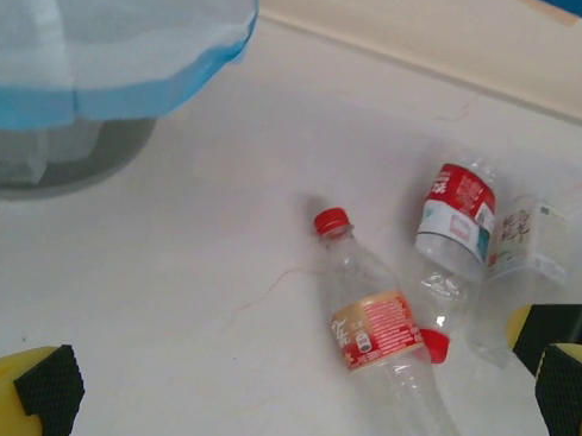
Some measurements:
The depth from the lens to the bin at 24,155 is 30.4 centimeters.
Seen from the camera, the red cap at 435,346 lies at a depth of 38.3 centimeters.
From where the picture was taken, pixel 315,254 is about 42.0 centimeters away.
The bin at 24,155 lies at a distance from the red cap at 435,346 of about 33.5 centimeters.
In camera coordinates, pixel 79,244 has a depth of 35.0 centimeters.
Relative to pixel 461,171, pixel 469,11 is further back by 8.0 centimeters.
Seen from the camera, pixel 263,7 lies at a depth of 53.9 centimeters.
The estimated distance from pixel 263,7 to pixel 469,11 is 24.6 centimeters.
